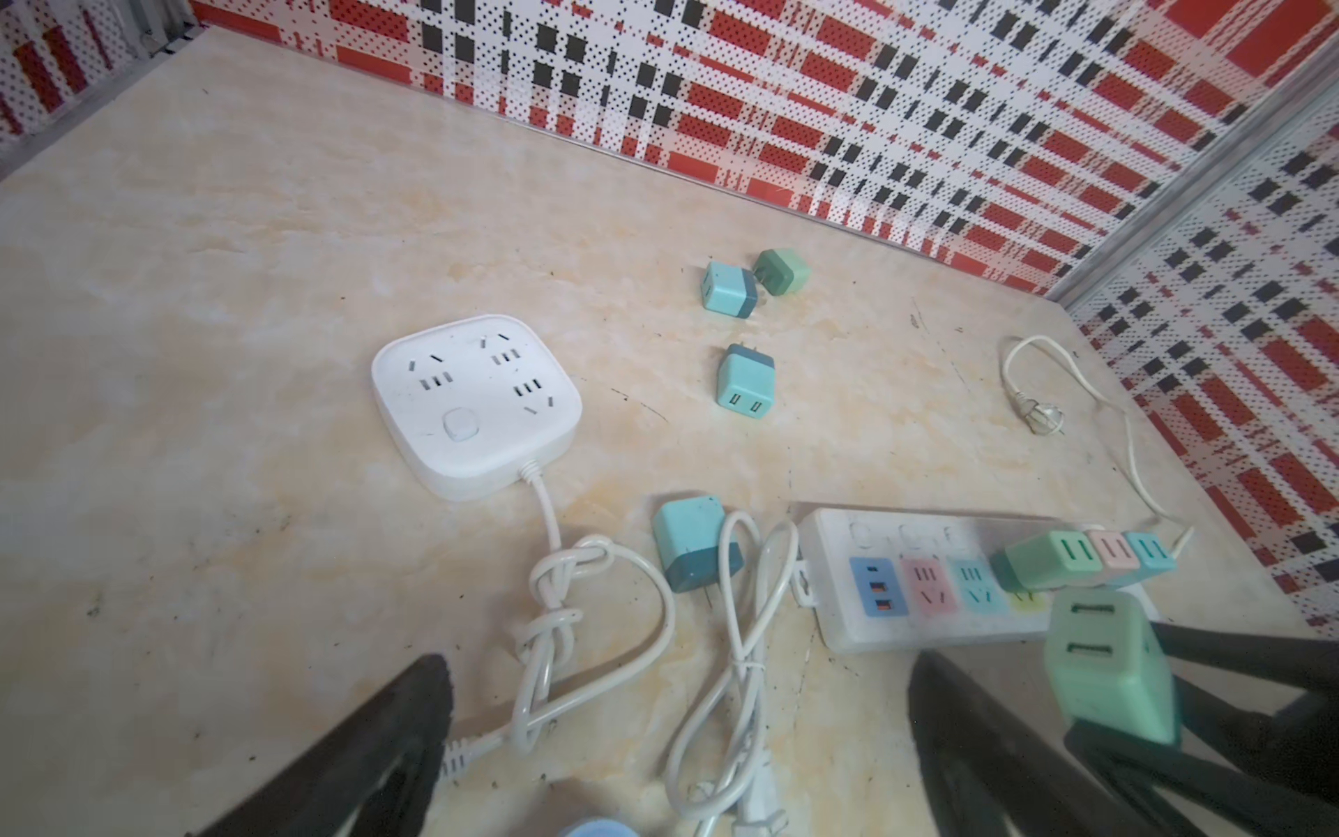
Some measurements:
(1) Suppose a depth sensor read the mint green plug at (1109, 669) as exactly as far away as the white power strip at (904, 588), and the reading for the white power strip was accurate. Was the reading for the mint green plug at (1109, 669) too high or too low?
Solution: too high
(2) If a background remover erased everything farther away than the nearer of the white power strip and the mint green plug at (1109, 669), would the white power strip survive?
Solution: no
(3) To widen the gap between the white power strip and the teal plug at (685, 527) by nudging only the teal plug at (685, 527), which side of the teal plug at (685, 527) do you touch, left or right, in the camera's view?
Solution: right
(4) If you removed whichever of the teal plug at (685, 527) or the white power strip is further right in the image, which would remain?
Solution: the teal plug
